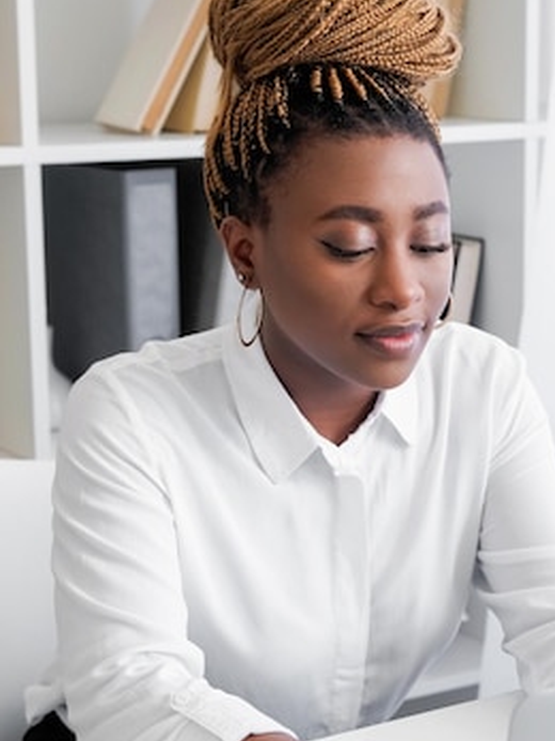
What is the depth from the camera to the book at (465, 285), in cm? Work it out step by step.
Edge pixels: (470, 236), (463, 324)
Real size across the view ≈ 13.3 cm
Size in the image = sqrt((470 - 463)^2 + (324 - 236)^2) = 88 px
Focal length ≈ 1860 px
Depth = focal length * real size / size in the image = 1860 * 13.3 / 88 = 281.1 cm
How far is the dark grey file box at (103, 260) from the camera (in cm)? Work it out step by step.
Edge pixels: (70, 166), (74, 381)
Real size across the view ≈ 29.3 cm
Size in the image = sqrt((74 - 70)^2 + (381 - 166)^2) = 215 px
Depth = focal length * real size / size in the image = 1860 * 29.3 / 215 = 253.5 cm
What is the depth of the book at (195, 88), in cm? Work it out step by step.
Edge pixels: (207, 39), (167, 132)
Real size across the view ≈ 13.6 cm
Size in the image = sqrt((207 - 167)^2 + (132 - 39)^2) = 101 px
Depth = focal length * real size / size in the image = 1860 * 13.6 / 101 = 250.5 cm
